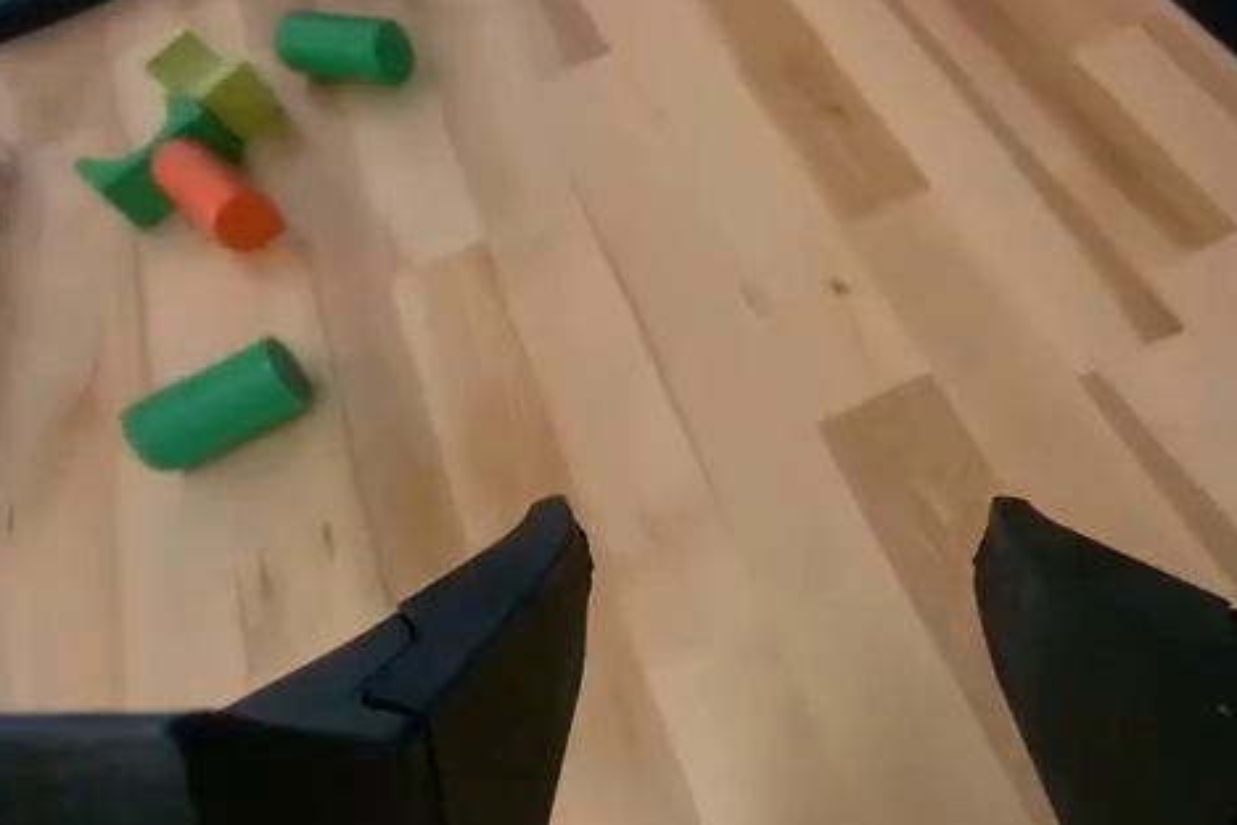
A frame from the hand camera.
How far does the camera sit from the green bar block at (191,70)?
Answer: 41.8 centimeters
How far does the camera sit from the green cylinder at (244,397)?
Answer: 32.4 centimeters
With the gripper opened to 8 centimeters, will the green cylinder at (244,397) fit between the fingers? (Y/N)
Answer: Y
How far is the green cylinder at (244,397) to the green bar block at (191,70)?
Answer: 20.3 centimeters
